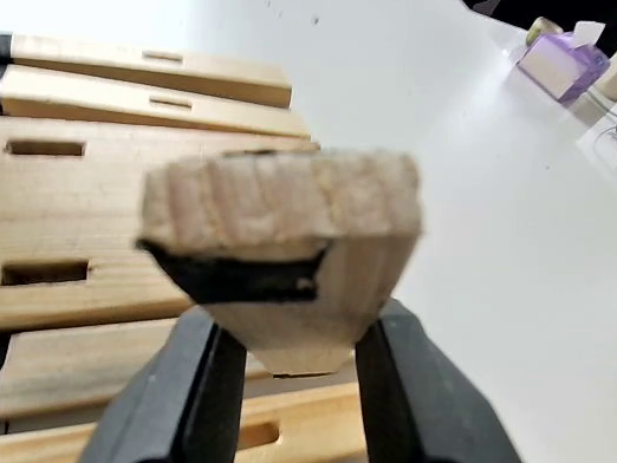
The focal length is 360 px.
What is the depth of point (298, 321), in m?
0.066
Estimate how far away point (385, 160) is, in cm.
5.2
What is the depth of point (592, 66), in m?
0.537
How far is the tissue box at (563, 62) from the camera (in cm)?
58.8
